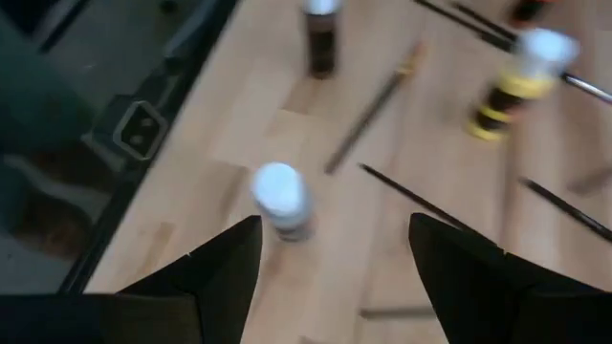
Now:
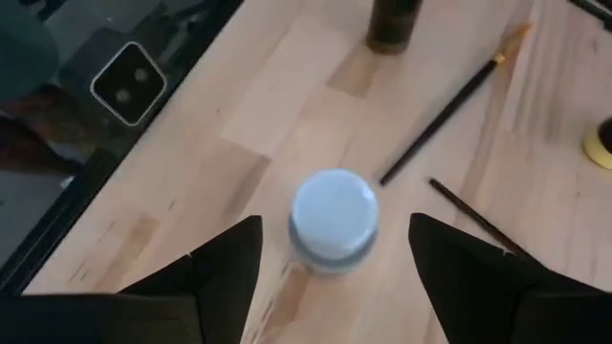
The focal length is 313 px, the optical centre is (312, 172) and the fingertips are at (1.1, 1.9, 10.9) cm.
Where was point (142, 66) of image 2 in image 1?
[147, 116]
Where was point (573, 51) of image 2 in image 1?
[459, 57]
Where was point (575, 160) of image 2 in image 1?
[464, 137]
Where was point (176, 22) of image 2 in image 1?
[164, 79]
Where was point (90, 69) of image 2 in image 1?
[111, 125]
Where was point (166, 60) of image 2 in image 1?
[161, 108]
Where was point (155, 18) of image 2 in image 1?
[151, 79]
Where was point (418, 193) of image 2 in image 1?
[354, 176]
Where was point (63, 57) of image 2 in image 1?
[94, 120]
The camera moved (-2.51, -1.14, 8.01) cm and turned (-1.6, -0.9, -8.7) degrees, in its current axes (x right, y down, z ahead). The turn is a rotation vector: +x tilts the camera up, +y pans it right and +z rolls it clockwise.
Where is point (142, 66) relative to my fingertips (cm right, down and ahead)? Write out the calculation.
Match in image 1: (147, 116)
Lens distortion: small
Corrected for the turn = (147, 116) rotated by (1.6, 0.9, 8.7) degrees = (163, 83)
Shift in x = 163 - 142 = 21 px
Pixels from centre = 163 - 312 = -149 px
Depth = (focal length × move right - pixels from centre × move ahead) / shift = (313 × (-2.51) - (-149) × 8.01) / 21 = (-785.63 - (-1193.49)) / 21 = 407.86 / 21 = 19.4 cm
Right of the camera = (x - centre x) × depth / focal length = (142 - 312) × 19.4 / 313 = -10.5 cm
Down from the camera = (y - centre y) × depth / focal length = (66 - 172) × 19.4 / 313 = -6.6 cm
Offset = (right, down, depth) - fingertips = (-10.5, -6.6, 19.4) - (1.1, 1.9, 10.9) = (-11.6, -8.5, 8.5) cm
Would the fingertips close on that exact spot? no
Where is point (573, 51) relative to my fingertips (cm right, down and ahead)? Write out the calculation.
Match in image 1: (459, 57)
Lens distortion: small
Corrected for the turn = (459, 57) rotated by (1.6, 0.9, 8.7) degrees = (483, 71)
Shift in x = 483 - 573 = -90 px
Pixels from centre = 483 - 312 = 171 px
Depth = (focal length × move right - pixels from centre × move ahead) / shift = (313 × (-2.51) - 171 × 8.01) / (-90) = (-785.63 - 1369.71) / (-90) = -2155.34 / (-90) = 23.9 cm
Right of the camera ≈ 20.1 cm
Down from the camera ≈ -9.4 cm
Offset = (right, down, depth) - fingertips = (20.1, -9.4, 23.9) - (1.1, 1.9, 10.9) = (19.0, -11.3, 13.0) cm
Would the fingertips close on that exact spot? no
